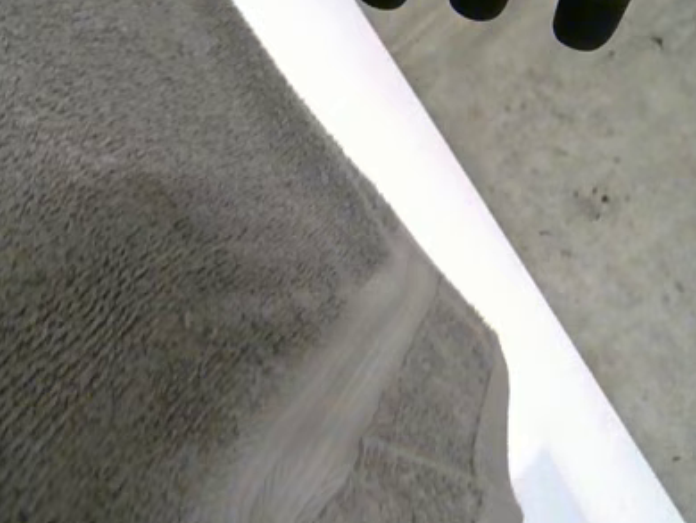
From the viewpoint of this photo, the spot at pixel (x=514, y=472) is fourteen inches away.
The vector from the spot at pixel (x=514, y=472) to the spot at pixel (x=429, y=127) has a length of twelve inches.
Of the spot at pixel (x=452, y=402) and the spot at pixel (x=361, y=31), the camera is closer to the spot at pixel (x=452, y=402).
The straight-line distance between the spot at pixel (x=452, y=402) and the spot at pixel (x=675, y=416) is twelve inches.
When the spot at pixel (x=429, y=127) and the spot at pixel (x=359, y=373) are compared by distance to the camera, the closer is the spot at pixel (x=359, y=373).
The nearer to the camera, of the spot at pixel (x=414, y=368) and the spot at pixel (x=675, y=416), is the spot at pixel (x=414, y=368).
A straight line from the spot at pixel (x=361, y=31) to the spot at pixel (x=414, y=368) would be fourteen inches long.
